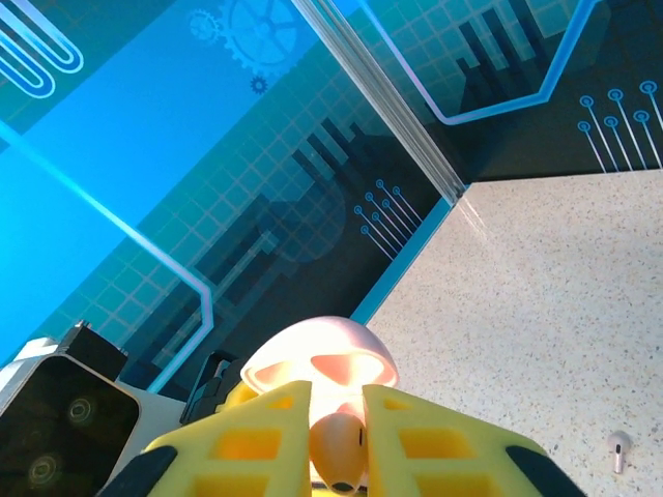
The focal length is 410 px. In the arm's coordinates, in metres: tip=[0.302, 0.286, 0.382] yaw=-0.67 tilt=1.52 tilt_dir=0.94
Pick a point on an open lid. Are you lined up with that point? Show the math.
Open lid: at (321, 356)
Spot straight below the gripper: (339, 403)
Error right in the image ≈ -0.005 m
Error up in the image ≈ 0.016 m
Image right, in the arm's axes = (cos(yaw), sin(yaw)) = (cos(-0.67), sin(-0.67)) = (0.784, -0.621)
Image up, in the arm's axes = (-sin(yaw), cos(yaw)) = (0.621, 0.784)
Move = error right × image right + error up × image up = -0.005 × (0.784, -0.621) + 0.016 × (0.621, 0.784) = (0.006, 0.016) m
Goal = tip + move = (0.302, 0.286) + (0.006, 0.016) = (0.308, 0.302) m
Distance to move = √(0.006² + 0.016²) = 0.017 m
Lined up (within 0.02 m)? 0.017 < 0.02, so yes
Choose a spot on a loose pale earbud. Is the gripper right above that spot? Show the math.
Loose pale earbud: at (617, 451)
Spot straight below the gripper: (339, 403)
Error right in the image ≈ 0.029 m
Error up in the image ≈ 0.162 m (as if seen from straight overhead; perspective puts the point's pixel below the landing spot)
Image right, in the arm's axes = (cos(yaw), sin(yaw)) = (cos(-0.67), sin(-0.67)) = (0.784, -0.621)
Image up, in the arm's axes = (-sin(yaw), cos(yaw)) = (0.621, 0.784)
Move = error right × image right + error up × image up = 0.029 × (0.784, -0.621) + 0.162 × (0.621, 0.784) = (0.123, 0.109) m
Goal = tip + move = (0.302, 0.286) + (0.123, 0.109) = (0.425, 0.395) m
Distance to move = √(0.123² + 0.109²) = 0.164 m
Lined up (within 0.02 m)? 0.164 ≥ 0.02, so no
